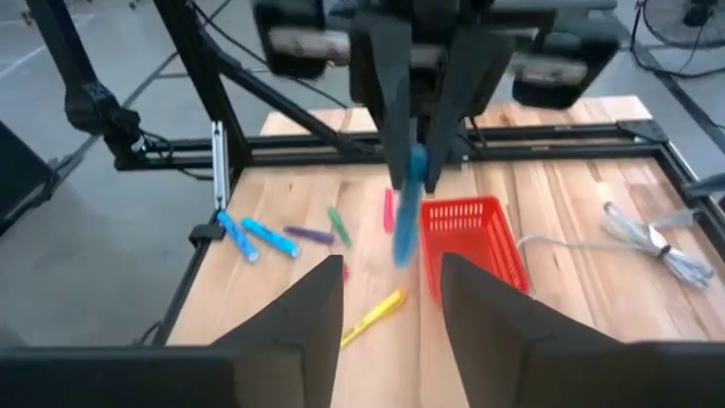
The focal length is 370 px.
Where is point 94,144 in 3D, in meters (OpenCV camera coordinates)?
(-1.757, -0.389, 2.379)

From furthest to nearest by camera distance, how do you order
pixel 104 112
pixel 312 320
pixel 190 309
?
pixel 104 112
pixel 190 309
pixel 312 320

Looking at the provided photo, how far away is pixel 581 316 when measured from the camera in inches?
17.80

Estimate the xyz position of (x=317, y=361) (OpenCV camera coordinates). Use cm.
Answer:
(-0.8, 2.8, 6.6)

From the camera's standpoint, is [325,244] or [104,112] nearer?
[325,244]

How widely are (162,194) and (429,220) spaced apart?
1.83 m

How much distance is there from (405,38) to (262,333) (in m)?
0.16

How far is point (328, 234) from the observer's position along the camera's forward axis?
22.93 inches

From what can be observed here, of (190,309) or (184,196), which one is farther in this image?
(184,196)

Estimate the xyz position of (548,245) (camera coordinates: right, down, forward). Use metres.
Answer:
(0.265, 0.059, 0.527)

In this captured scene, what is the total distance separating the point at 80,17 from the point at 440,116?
549.2cm

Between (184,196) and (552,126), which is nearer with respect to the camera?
(552,126)

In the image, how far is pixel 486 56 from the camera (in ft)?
0.58

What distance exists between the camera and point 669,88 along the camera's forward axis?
7.073 ft

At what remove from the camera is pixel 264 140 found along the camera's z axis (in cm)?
74.6

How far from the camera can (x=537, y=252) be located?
1.709 feet

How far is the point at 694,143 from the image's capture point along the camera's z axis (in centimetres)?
183.7

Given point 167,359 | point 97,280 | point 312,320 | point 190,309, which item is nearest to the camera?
point 167,359

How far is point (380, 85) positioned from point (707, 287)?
20.69 inches

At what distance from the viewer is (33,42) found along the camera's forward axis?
344.0 centimetres

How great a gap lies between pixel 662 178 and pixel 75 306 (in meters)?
1.99

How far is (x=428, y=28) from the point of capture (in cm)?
19.7

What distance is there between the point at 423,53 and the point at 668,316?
463 mm
